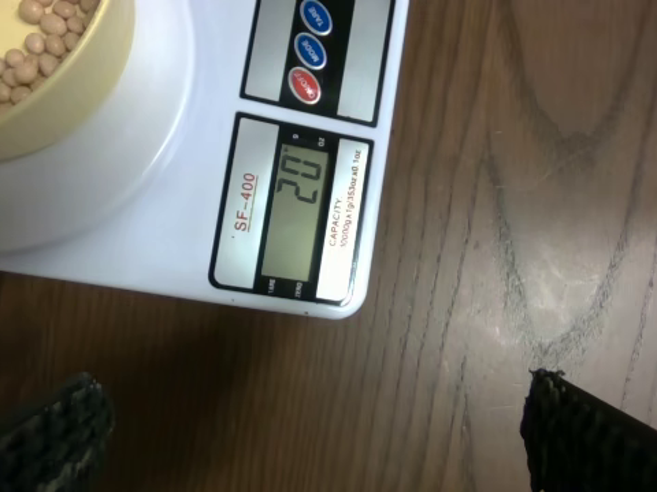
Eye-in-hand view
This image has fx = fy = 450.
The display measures 0.7 in across.
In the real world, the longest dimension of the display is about 2.0 in.
